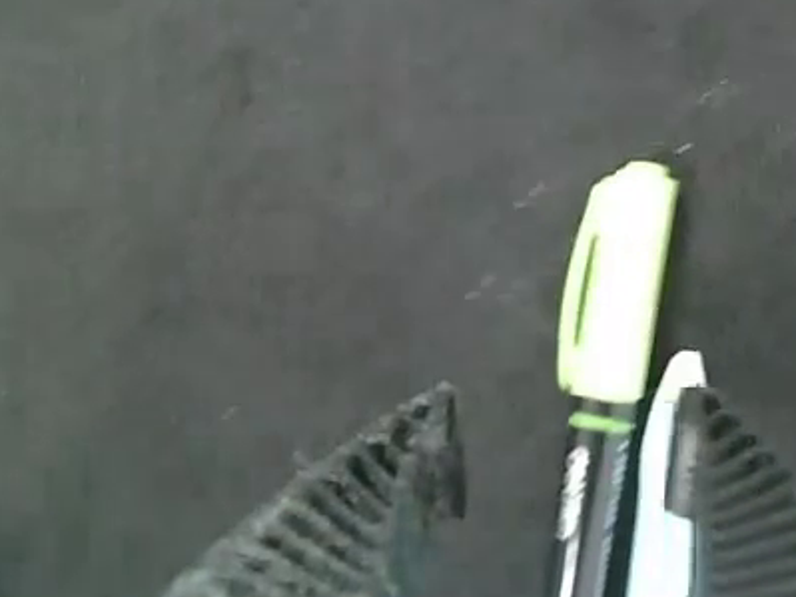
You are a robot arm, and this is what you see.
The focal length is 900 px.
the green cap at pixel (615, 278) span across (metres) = 0.017
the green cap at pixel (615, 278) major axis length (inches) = 1.7
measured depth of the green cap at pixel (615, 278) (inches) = 6.4
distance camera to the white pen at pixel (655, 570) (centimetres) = 16.5
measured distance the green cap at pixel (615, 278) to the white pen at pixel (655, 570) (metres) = 0.054
